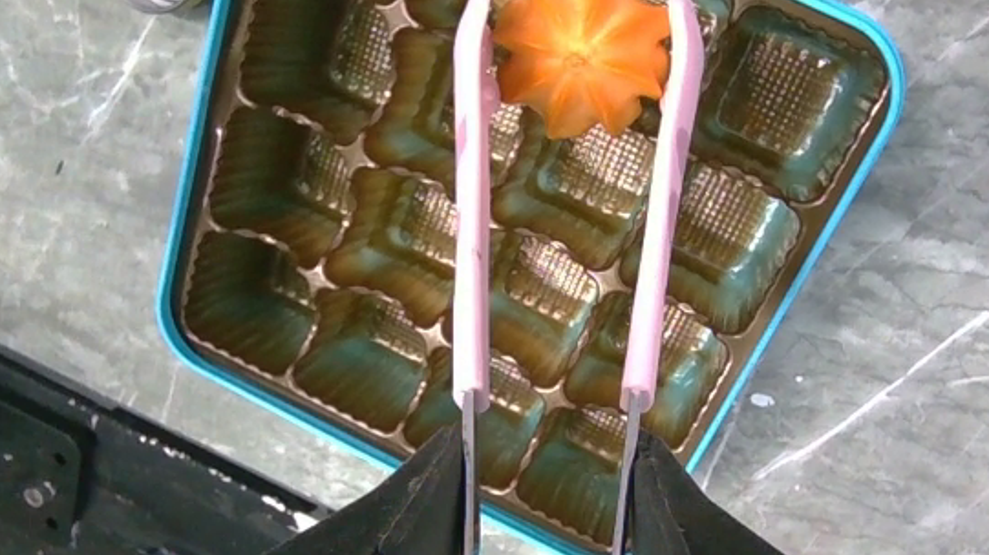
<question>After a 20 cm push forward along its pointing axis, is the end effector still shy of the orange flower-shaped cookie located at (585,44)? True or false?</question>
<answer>false</answer>
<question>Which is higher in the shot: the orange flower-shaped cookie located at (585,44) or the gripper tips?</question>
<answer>the orange flower-shaped cookie located at (585,44)</answer>
